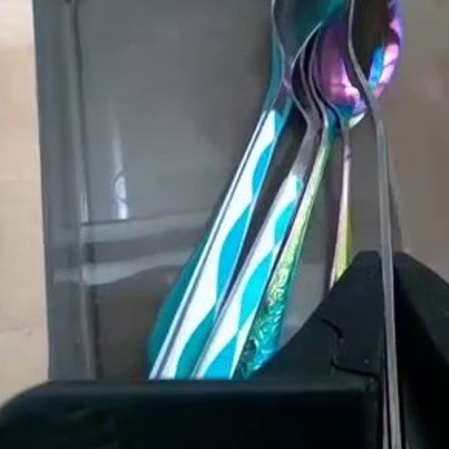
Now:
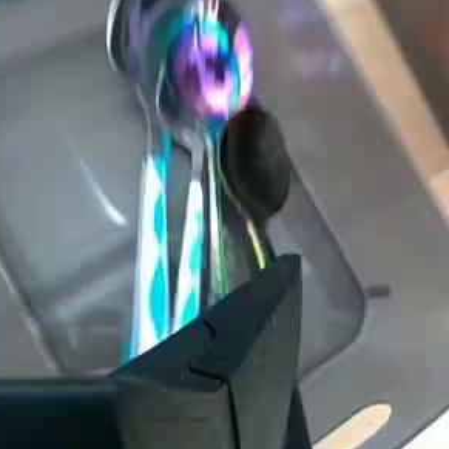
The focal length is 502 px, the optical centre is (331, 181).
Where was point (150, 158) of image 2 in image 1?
[272, 111]
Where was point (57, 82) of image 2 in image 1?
[201, 11]
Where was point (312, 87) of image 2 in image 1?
[428, 115]
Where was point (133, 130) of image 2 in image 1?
[254, 82]
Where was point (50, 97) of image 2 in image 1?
[189, 21]
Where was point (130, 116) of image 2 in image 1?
[255, 69]
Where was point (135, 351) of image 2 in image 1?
[189, 293]
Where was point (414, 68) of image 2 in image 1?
out of view
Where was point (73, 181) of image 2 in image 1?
[180, 106]
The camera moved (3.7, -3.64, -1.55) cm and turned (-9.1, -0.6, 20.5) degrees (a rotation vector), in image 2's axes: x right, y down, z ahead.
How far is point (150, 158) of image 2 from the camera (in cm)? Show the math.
Same point in image 1: (272, 111)
Lens distortion: small
Corrected for the turn = (272, 111) rotated by (9.1, 0.6, -20.5) degrees = (240, 54)
Parallax in y = 54 - 158 = -104 px
Pixels from centre = 54 - 181 = -127 px
Depth = (focal length · move down - pixels from centre · move ahead) / parallax = (502 · (-3.64) - (-127) · (-1.55)) / (-104) = (-1827.28 - 196.85) / (-104) = -2024.13 / (-104) = 19.5 cm
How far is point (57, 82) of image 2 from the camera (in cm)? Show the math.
Same point in image 1: (201, 11)
Lens distortion: small
Corrected for the turn = (201, 11) rotated by (9.1, 0.6, -20.5) degrees = (130, -21)
Parallax in y = -21 - 82 = -103 px
Pixels from centre = -21 - 181 = -202 px
Depth = (focal length · move down - pixels from centre · move ahead) / parallax = (502 · (-3.64) - (-202) · (-1.55)) / (-103) = (-1827.28 - 313.1) / (-103) = -2140.38 / (-103) = 20.8 cm
